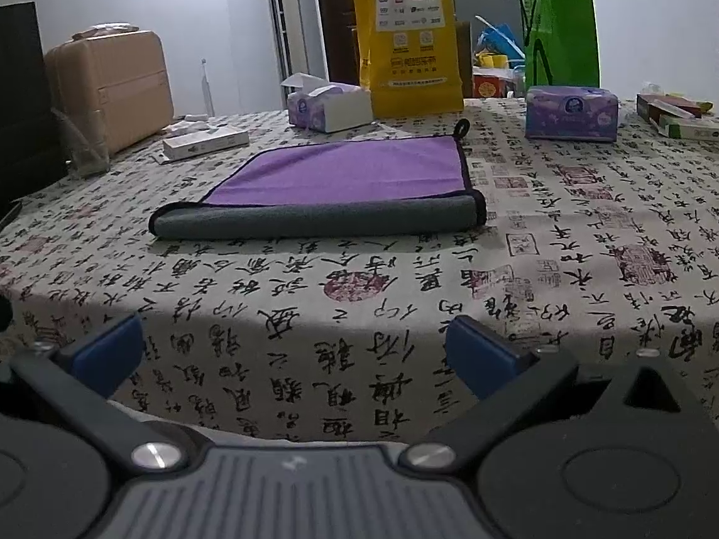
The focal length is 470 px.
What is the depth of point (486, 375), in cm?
10.1
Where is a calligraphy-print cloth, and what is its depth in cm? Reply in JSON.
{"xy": [638, 242], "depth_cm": 29.5}
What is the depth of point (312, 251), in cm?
37.4
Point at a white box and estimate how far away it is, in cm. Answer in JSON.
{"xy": [320, 105], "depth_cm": 75.0}
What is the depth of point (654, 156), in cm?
46.4
